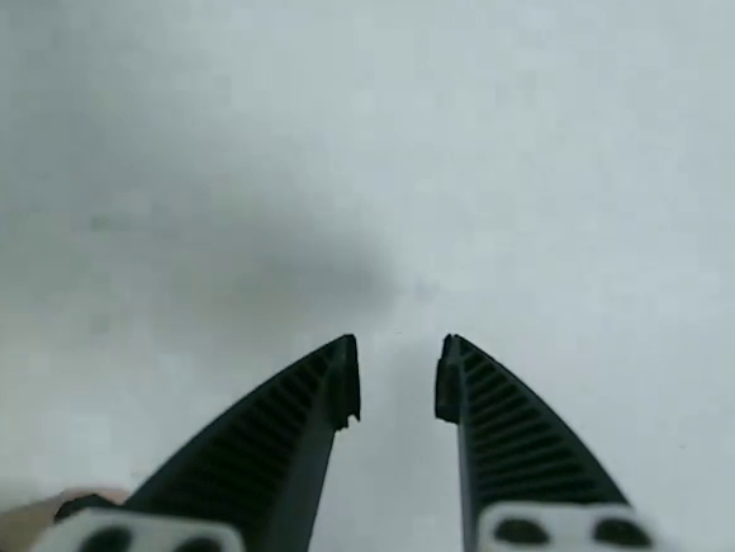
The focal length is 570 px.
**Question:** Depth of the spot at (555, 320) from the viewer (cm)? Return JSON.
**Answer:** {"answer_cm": 17.5}

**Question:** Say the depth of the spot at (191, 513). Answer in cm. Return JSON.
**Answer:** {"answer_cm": 8.2}

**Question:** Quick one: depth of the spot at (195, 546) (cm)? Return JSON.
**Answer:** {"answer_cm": 7.5}

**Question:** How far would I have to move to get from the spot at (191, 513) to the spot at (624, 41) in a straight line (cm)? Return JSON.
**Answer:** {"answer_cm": 13.9}

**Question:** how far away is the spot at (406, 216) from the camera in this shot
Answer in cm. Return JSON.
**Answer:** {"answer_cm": 16.2}

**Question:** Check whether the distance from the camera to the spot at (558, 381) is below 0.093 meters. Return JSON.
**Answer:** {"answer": false}

